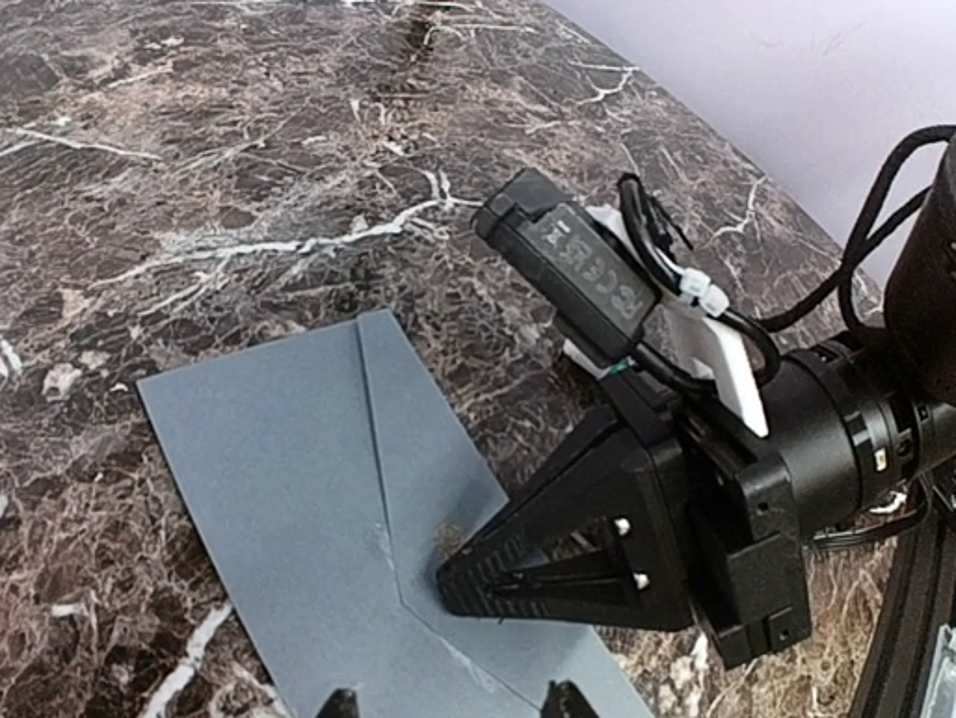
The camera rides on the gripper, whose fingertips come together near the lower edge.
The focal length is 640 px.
How far ahead along the tool axis is the envelope from the TCP (cm)?
Answer:
approximately 12.6 cm
left/right distance from the fingertips to the envelope
Answer in cm.
Answer:
left: 4.3 cm
